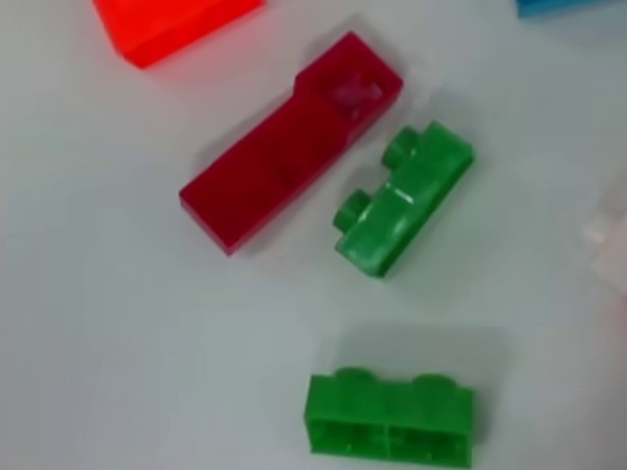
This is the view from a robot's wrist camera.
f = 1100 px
the surface at (485, 372) distance from viewpoint = 22 cm
range the surface at (460, 290) to the surface at (327, 68) = 5 cm
camera-to-surface at (201, 234) distance = 23 cm
the surface at (460, 290) depth estimate = 22 cm
3D dist the surface at (112, 421) to the surface at (485, 372) = 8 cm
viewer distance to the surface at (527, 101) = 22 cm
the surface at (112, 421) distance from viewpoint = 23 cm
